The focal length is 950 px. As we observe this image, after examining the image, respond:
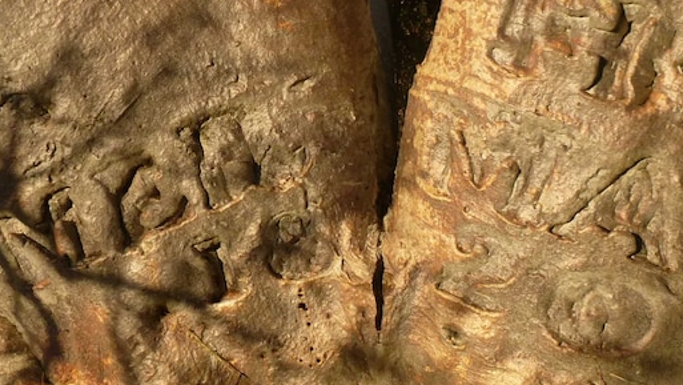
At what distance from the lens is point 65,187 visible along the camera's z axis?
9.52 ft

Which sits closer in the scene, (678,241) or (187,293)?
(678,241)

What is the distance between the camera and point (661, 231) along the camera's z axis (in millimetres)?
2487

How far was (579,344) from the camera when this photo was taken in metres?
2.65

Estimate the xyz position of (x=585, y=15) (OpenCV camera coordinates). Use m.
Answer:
(0.61, -0.45, 2.36)

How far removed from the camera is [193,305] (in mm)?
3021

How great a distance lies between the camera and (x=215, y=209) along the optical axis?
9.60 ft

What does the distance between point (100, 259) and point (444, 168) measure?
1.10m

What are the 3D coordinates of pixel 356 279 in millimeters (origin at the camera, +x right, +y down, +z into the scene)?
(47, 276, 3030)

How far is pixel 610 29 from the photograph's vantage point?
2.34 meters

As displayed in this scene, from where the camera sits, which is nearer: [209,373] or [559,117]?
[559,117]

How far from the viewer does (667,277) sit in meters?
2.53

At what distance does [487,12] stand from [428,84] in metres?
0.29

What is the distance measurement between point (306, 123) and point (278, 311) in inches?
24.3

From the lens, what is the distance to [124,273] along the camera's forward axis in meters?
2.98

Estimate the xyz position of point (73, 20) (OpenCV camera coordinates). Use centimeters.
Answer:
(-75, -49, 272)

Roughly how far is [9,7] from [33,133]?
37cm

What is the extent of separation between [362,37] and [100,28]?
0.80 m

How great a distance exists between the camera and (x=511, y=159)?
2548 millimetres

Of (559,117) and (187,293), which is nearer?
(559,117)

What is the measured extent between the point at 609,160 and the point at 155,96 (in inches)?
51.4
